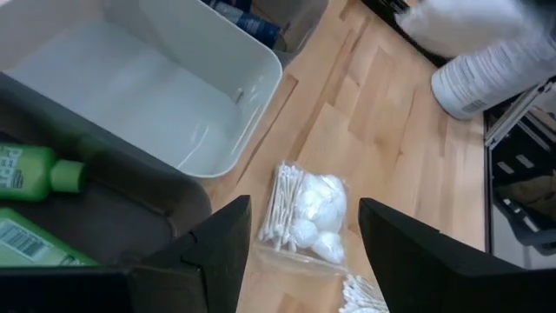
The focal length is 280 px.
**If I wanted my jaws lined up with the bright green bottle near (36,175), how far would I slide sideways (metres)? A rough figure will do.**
left by 0.17 metres

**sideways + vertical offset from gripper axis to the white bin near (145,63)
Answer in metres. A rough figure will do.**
left by 0.14 metres / up by 0.05 metres

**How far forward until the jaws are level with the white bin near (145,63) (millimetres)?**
about 194 millimetres

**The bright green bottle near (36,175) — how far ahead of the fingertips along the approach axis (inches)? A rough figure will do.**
about 3 inches

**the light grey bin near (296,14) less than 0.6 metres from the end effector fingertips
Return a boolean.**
true

